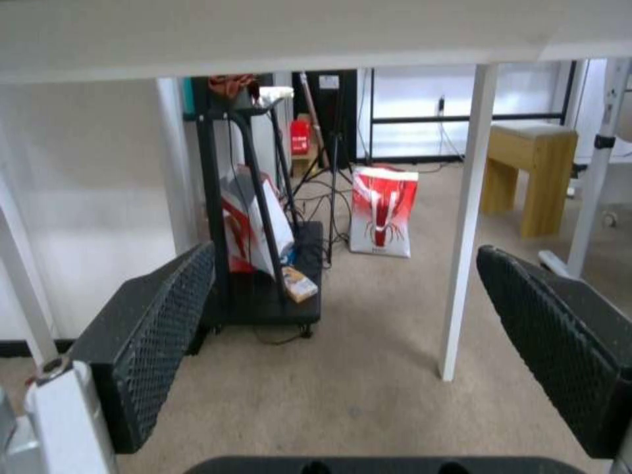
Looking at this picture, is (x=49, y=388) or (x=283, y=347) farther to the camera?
(x=283, y=347)

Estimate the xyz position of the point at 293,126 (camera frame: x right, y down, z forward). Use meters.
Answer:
(-0.186, -0.643, 2.478)

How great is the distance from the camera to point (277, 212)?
1.193 meters

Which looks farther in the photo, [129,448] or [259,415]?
[259,415]

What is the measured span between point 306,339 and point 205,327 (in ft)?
1.167

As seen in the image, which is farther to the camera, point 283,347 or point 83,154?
point 283,347

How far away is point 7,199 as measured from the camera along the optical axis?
2.924ft

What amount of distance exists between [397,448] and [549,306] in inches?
31.15

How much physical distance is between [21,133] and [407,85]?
103.22 inches

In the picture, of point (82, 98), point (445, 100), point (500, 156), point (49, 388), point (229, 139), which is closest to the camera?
point (49, 388)

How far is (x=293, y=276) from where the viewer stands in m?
1.213

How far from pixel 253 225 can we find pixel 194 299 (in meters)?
1.002

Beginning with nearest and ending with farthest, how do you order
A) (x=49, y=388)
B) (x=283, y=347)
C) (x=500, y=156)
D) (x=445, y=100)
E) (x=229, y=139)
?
(x=49, y=388) < (x=283, y=347) < (x=229, y=139) < (x=500, y=156) < (x=445, y=100)

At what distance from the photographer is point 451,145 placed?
9.491ft

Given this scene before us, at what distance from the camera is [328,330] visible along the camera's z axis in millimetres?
1142

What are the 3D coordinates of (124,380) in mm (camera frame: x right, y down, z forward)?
(-39, 22, 63)

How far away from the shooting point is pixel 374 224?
1496mm

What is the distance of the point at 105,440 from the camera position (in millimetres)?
61

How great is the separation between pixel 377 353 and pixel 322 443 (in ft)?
1.055

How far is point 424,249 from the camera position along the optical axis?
160.9 cm

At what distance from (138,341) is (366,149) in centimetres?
292.4

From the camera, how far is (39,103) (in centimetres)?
82.5

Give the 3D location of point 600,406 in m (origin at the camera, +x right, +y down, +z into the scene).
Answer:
(0.063, 0.029, 0.071)
